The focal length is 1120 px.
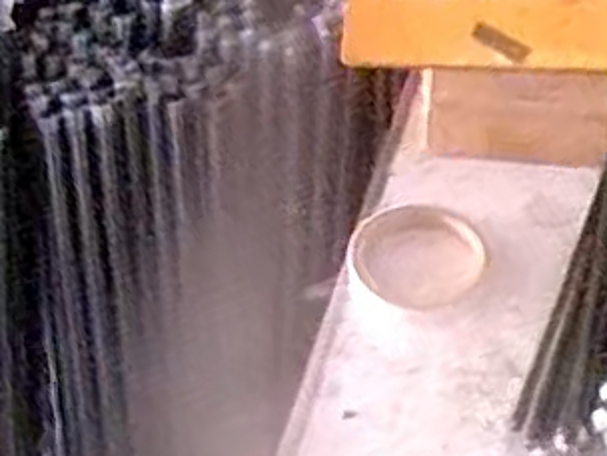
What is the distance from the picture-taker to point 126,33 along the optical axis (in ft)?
3.486

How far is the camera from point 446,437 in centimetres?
65.1

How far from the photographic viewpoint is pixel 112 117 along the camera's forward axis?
3.260ft

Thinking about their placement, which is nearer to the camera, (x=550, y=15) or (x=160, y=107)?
(x=550, y=15)

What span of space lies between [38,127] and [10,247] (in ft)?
0.366

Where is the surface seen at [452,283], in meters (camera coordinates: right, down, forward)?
(0.094, 0.035, 0.719)

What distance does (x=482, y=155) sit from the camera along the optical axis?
0.798 m

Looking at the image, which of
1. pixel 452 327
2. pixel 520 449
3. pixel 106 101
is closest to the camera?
pixel 520 449

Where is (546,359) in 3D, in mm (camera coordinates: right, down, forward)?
(145, 78, 681)

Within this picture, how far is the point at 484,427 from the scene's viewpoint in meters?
0.653

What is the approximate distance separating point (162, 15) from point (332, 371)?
0.508 m

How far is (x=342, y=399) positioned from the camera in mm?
669

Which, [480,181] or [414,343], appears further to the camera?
[480,181]

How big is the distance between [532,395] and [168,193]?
1.599 feet

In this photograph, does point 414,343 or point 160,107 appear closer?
point 414,343

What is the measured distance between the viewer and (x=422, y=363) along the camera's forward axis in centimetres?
68.7

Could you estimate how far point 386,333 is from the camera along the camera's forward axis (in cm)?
70.1

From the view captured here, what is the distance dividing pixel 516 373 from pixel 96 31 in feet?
1.884

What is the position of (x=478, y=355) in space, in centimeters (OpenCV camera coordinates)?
(10.6, 7.6, 69.0)

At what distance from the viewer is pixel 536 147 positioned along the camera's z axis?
78.5 centimetres

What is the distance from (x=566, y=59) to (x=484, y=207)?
12.3 cm

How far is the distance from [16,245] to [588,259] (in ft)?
1.707

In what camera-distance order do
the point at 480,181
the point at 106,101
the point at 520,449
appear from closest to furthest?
1. the point at 520,449
2. the point at 480,181
3. the point at 106,101
